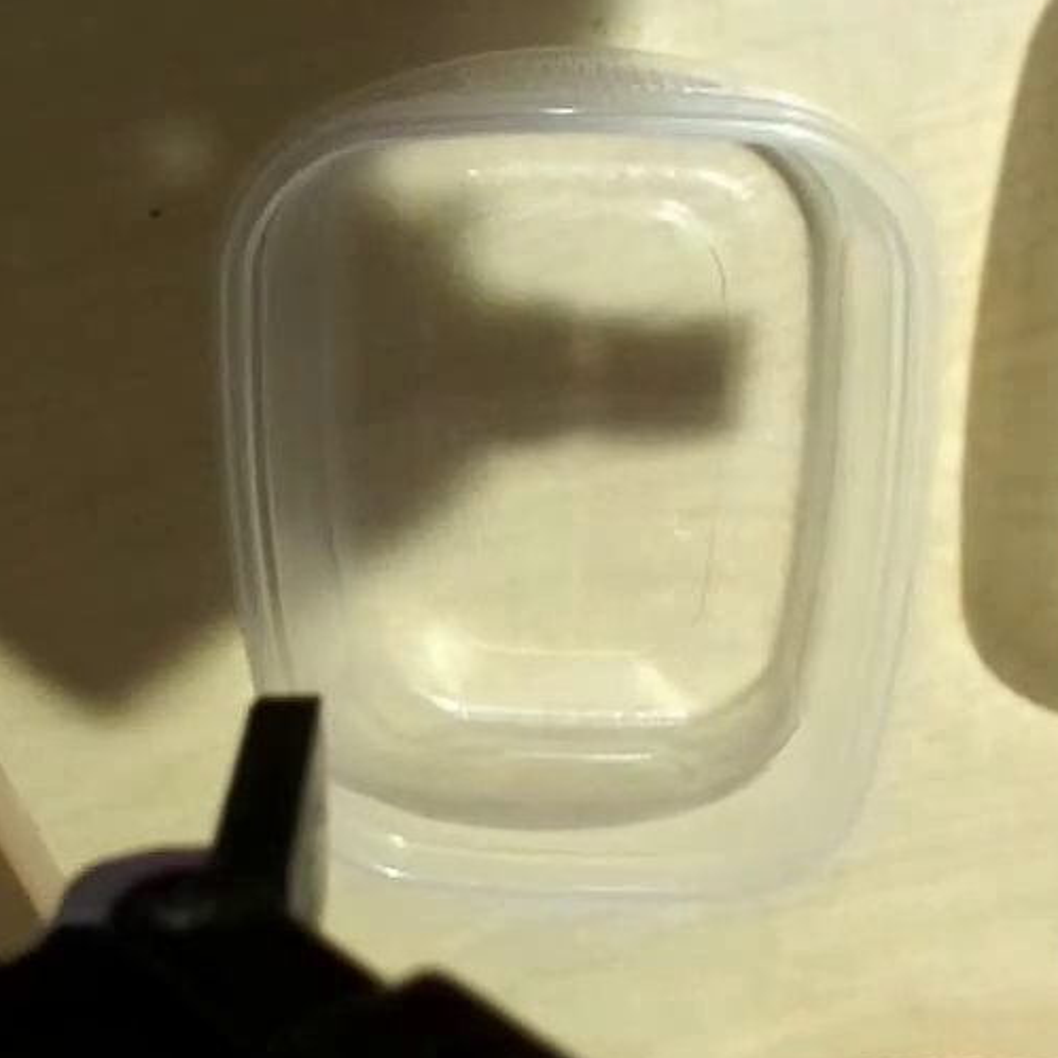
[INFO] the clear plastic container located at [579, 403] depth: 39 cm
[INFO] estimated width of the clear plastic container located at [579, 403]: 18 cm
